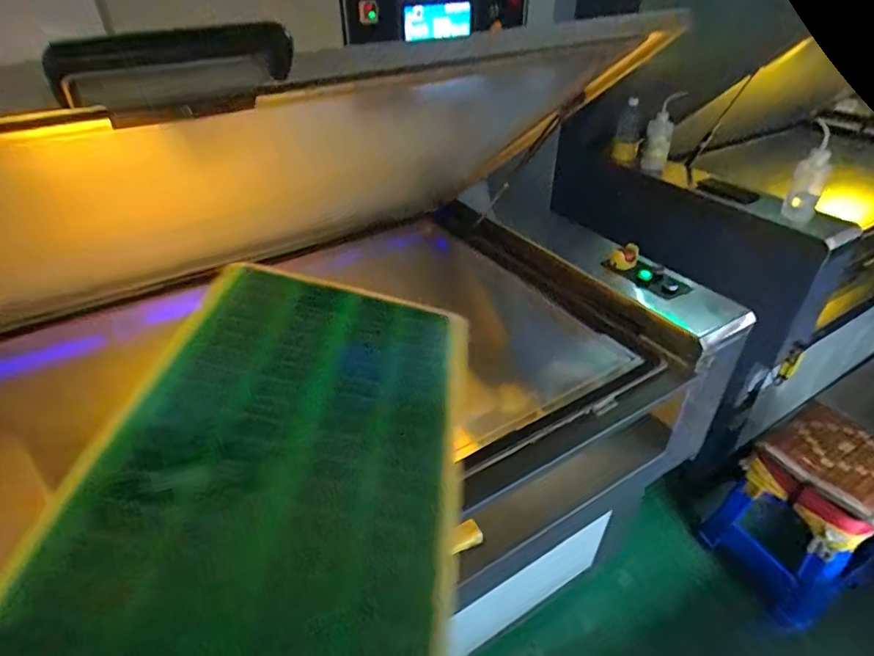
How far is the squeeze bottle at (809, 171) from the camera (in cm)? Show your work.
Edges: (828, 126), (791, 221)
Actual span ≈ 25.1 cm
Span in the image = √((828 − 791)² + (221 − 126)²) = 102 px
Focal length ≈ 530 px
Distance from the camera = focal length × actual span ÷ span in the image = 530 × 25.1 ÷ 102 = 130.4 cm
